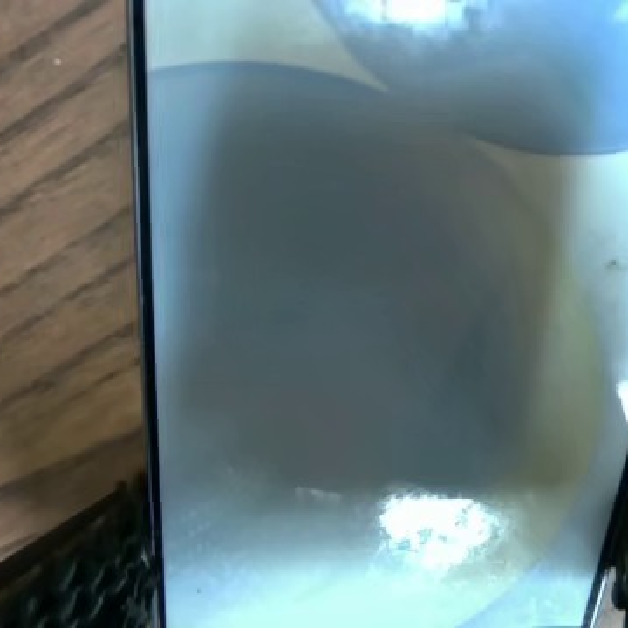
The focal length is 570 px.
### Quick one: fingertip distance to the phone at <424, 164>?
The Euclidean distance from the gripper fingertips to the phone at <424, 164> is 5.7 cm.

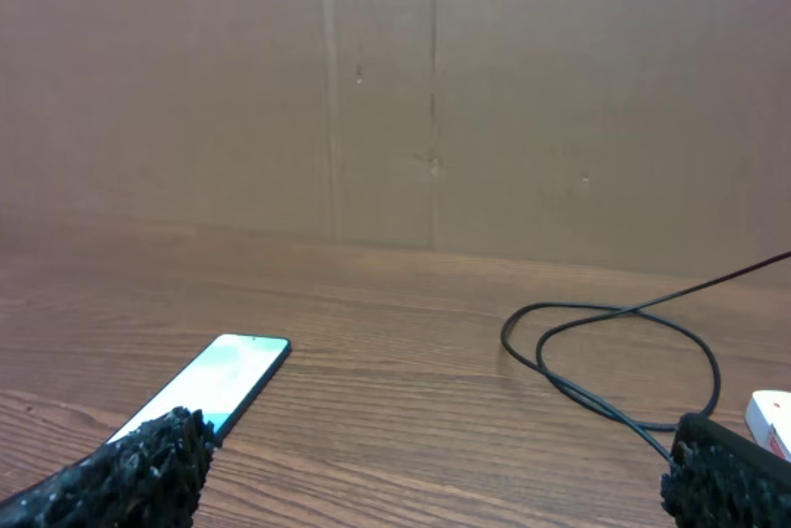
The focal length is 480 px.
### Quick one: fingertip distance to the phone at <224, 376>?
The Euclidean distance from the gripper fingertips to the phone at <224, 376> is 35.7 cm.

